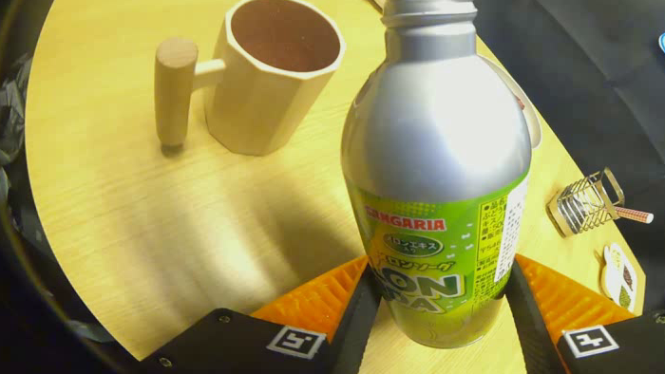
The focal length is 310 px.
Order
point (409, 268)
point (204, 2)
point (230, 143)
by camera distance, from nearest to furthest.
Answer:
point (409, 268) < point (230, 143) < point (204, 2)

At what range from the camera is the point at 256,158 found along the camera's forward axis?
0.881 ft

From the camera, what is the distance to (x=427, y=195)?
0.080m

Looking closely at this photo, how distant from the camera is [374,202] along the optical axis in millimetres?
91

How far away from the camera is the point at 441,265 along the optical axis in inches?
3.78

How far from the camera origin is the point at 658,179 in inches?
15.96

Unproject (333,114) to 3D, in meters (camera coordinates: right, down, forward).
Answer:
(-0.001, -0.086, 0.320)

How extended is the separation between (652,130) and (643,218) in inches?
15.22

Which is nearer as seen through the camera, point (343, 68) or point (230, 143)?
point (230, 143)

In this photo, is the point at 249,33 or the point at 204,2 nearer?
the point at 249,33

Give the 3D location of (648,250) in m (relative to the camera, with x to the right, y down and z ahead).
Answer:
(0.750, 0.242, 0.470)

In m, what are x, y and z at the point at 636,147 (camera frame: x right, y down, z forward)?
(0.643, -0.071, 0.428)

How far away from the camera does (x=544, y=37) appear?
0.496 meters

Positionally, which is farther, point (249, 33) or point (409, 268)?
point (249, 33)

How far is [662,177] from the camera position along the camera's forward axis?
0.396 meters

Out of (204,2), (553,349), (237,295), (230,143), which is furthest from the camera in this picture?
(204,2)

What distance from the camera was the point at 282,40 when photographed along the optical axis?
243 mm

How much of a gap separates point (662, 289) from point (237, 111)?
1033 mm

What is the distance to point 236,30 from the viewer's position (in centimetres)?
21.1

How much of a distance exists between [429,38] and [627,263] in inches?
25.08

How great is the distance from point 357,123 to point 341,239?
0.190 m

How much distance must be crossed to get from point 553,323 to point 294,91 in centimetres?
19.3

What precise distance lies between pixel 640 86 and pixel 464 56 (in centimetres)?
68.1
